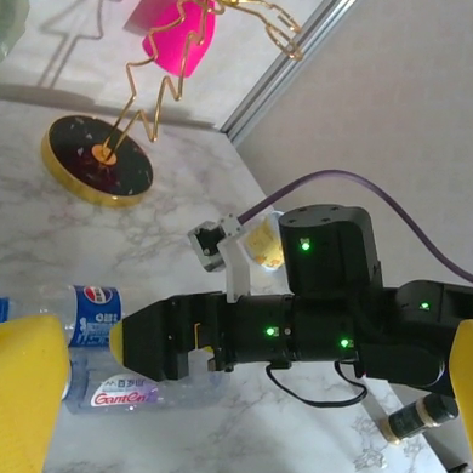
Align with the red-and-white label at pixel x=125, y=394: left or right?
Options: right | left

left

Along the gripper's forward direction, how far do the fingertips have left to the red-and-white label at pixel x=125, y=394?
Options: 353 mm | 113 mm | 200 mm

200 mm

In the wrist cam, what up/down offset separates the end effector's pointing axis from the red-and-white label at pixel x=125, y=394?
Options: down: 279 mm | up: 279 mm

down: 279 mm

